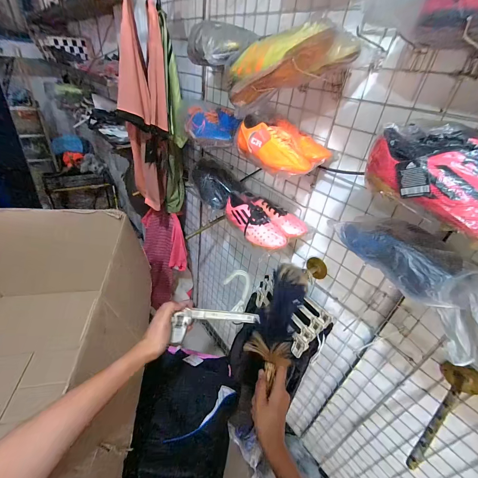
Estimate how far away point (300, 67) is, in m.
0.46
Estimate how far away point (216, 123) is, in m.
0.72
